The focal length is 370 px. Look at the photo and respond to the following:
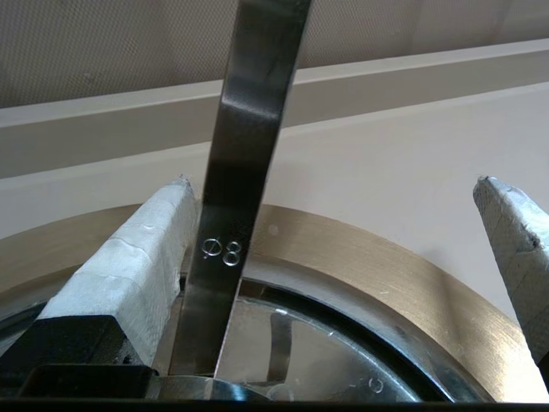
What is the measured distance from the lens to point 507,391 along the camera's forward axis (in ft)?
0.382

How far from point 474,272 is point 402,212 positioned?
42mm

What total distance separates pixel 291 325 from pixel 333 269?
2.7 cm

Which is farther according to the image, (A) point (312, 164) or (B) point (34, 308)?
(A) point (312, 164)

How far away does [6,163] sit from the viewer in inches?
7.24

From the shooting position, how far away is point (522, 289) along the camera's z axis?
91 millimetres

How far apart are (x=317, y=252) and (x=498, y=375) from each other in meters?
0.078

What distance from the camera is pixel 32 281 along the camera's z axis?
14.4cm

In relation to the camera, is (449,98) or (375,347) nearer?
(375,347)

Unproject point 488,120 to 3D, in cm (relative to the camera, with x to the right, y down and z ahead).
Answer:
(13.6, -5.5, 22.7)

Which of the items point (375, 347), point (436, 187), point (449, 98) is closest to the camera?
point (375, 347)

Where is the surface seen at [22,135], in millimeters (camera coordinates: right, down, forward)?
(-114, -32, 178)

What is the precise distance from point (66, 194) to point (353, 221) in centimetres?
13.6

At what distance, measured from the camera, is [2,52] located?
0.599 ft

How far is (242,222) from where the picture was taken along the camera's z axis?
10.2 cm

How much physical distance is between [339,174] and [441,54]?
0.110m

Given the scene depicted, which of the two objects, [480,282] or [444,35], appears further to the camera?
[444,35]

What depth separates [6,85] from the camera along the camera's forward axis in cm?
19.3

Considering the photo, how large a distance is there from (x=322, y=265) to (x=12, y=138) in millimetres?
151

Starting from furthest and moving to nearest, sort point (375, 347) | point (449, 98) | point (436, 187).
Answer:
point (449, 98)
point (436, 187)
point (375, 347)

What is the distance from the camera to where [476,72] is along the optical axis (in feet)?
0.764

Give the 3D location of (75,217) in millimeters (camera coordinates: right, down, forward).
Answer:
(-84, 5, 163)

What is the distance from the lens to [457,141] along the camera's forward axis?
21.3 cm
